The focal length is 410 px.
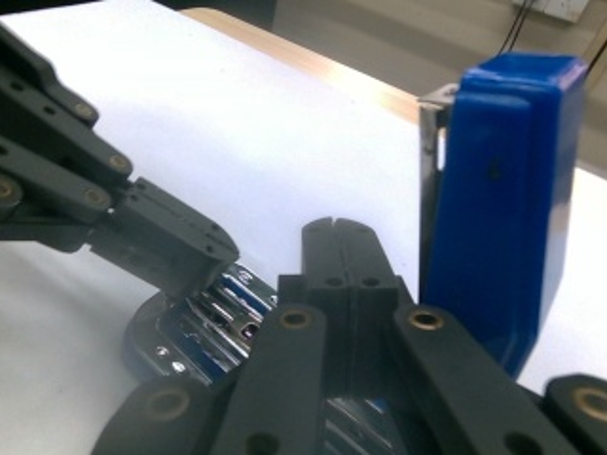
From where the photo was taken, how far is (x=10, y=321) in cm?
15.2

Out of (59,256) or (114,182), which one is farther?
(59,256)

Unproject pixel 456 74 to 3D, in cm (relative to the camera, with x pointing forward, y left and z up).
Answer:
(129.7, -47.9, 48.0)

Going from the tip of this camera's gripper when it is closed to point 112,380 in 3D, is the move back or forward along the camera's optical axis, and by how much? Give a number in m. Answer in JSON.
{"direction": "forward", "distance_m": 0.030}

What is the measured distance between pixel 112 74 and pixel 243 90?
96mm

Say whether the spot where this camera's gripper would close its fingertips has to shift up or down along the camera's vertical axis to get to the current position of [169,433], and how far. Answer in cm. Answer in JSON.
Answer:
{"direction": "down", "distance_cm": 1.6}

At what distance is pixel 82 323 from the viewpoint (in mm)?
156

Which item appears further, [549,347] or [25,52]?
[549,347]

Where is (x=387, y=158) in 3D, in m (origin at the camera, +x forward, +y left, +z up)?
(0.278, -0.057, 0.046)

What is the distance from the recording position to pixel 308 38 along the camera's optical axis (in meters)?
1.47

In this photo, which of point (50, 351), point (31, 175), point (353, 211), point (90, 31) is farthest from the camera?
point (90, 31)

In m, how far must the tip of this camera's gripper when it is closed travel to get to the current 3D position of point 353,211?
0.12

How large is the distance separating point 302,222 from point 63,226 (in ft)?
0.42

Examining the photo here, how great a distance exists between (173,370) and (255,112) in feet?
0.68

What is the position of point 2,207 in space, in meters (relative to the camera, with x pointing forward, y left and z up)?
(0.090, 0.067, 0.004)

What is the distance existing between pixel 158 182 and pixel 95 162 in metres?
0.10

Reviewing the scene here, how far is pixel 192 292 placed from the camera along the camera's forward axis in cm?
13.5

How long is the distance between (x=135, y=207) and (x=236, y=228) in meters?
0.09

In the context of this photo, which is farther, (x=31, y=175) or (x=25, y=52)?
(x=25, y=52)

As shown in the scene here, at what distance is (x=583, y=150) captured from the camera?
125.2 centimetres

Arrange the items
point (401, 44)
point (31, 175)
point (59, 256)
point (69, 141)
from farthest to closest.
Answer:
point (401, 44) > point (59, 256) > point (69, 141) > point (31, 175)

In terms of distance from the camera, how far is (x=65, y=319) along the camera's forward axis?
15.6cm

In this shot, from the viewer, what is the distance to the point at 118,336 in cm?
15.5

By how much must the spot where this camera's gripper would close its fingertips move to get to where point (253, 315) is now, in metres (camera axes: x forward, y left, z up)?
(0.037, 0.025, -0.024)

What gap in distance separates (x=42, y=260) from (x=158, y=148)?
0.10 meters

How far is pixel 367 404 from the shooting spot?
0.11m

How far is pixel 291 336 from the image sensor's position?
0.06 metres
